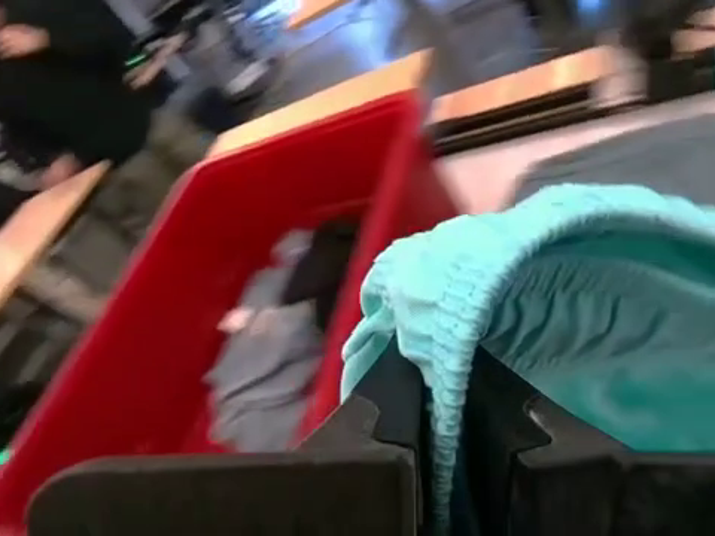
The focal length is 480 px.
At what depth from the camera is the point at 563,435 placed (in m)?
0.060

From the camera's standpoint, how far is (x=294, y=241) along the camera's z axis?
2.682 feet

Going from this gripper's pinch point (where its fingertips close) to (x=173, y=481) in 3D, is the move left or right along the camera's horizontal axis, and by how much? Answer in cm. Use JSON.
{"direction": "left", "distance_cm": 3.1}

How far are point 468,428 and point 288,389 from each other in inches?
21.56

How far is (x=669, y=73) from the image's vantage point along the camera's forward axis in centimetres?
59.7

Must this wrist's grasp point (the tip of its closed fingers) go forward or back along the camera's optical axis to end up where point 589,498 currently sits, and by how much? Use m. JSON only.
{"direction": "back", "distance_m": 0.069}

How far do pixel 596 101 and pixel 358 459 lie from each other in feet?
2.632

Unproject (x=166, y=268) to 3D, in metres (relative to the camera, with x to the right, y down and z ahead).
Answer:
(-0.290, 0.001, 0.753)

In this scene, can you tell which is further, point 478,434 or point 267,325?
point 267,325

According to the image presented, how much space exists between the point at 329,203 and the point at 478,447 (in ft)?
2.336

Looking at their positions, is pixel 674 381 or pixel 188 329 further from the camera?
pixel 188 329

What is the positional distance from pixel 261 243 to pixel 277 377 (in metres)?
0.318

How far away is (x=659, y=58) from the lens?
1.922 feet

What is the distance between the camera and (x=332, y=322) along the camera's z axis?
607 millimetres

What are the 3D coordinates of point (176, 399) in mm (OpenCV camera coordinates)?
(-262, 192, 714)

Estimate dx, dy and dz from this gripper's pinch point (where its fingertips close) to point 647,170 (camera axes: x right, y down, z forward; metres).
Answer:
(0.347, -0.143, 0.472)

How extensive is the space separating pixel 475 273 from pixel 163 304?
72.1 centimetres

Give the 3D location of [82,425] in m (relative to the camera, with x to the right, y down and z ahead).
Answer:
(-0.341, 0.196, 0.616)

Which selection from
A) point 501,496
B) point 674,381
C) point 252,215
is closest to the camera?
point 501,496

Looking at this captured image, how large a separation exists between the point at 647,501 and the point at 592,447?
2.4 cm

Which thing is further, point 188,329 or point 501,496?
point 188,329

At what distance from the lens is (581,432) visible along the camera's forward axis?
0.198 feet

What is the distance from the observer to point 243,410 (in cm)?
63.4

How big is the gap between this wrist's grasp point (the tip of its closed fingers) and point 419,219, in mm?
440

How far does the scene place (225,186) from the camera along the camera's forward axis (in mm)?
815

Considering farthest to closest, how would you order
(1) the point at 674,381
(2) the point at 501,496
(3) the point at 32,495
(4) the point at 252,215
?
(4) the point at 252,215
(3) the point at 32,495
(1) the point at 674,381
(2) the point at 501,496

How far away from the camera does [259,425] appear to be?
0.605 metres
